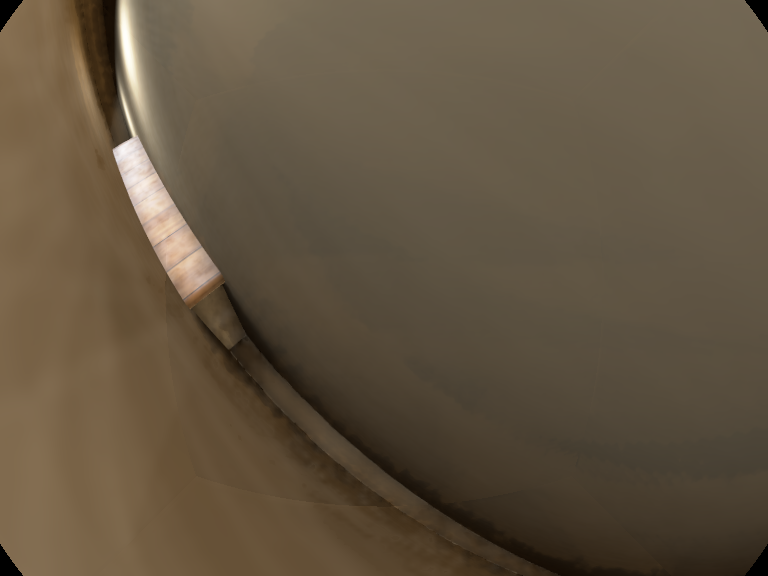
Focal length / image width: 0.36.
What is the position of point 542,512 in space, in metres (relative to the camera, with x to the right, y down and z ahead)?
(0.186, 0.264, 0.213)

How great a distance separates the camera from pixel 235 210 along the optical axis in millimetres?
235

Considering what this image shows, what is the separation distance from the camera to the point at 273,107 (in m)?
0.11

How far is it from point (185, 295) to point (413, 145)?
0.63m

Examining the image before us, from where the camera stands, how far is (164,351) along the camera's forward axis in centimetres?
11.6

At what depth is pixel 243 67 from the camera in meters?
0.10

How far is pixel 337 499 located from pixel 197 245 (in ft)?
2.05

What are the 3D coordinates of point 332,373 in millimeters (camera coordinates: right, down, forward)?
(-69, 115, 358)

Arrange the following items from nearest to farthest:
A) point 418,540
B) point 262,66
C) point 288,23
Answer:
1. point 288,23
2. point 262,66
3. point 418,540

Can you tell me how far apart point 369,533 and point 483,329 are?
180 mm

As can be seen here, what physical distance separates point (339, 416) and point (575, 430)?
24.99 inches

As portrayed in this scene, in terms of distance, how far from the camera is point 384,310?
6.22 inches

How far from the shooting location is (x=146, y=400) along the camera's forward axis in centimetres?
5.8

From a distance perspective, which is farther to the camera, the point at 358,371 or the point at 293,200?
the point at 358,371

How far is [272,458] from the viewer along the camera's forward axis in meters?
0.15

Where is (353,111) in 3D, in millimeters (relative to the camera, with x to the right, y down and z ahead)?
(-11, -64, 86)

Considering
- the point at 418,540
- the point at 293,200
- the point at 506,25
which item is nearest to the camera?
the point at 506,25

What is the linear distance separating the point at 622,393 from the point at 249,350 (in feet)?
4.17

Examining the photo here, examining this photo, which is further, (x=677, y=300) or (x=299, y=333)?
(x=299, y=333)

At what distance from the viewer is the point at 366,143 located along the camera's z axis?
9.2 centimetres

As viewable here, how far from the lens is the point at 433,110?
0.07 metres

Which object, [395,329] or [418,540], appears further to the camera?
[418,540]

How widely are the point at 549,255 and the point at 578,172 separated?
27mm
